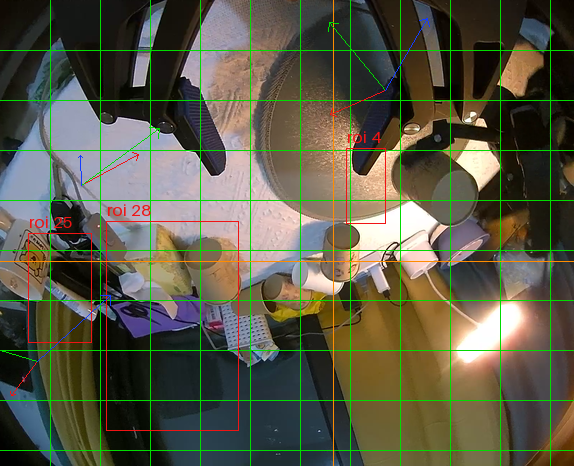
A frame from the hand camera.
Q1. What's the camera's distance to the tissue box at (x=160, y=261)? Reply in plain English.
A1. The estimated depth of the tissue box at (x=160, y=261) from the camera is 23.1 centimeters.

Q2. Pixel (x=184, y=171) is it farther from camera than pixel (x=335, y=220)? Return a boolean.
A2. false

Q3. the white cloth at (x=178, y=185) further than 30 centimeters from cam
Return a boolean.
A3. false

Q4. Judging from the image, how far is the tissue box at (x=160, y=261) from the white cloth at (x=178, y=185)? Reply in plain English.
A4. Measured in 3D, the distance from the tissue box at (x=160, y=261) to the white cloth at (x=178, y=185) is 9.5 centimeters.

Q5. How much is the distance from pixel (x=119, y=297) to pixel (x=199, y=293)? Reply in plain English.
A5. The estimated distance from pixel (x=199, y=293) to pixel (x=119, y=297) is 18.3 centimeters.

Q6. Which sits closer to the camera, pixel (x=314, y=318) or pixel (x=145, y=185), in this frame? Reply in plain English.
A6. Looking at pixel (x=314, y=318) and pixel (x=145, y=185), what sits nearer the lens is pixel (x=145, y=185).

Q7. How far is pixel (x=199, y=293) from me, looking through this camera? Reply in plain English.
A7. Pixel (x=199, y=293) appears at a camera distance of 29.5 centimeters.

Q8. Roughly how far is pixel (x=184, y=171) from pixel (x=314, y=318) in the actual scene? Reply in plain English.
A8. The segment joining pixel (x=184, y=171) and pixel (x=314, y=318) has a length of 48.5 centimeters.

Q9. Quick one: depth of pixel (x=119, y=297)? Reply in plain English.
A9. The estimated depth of pixel (x=119, y=297) from the camera is 30.2 centimeters.

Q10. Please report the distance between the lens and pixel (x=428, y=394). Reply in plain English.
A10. From the viewpoint of this photo, pixel (x=428, y=394) is 33.9 centimeters away.

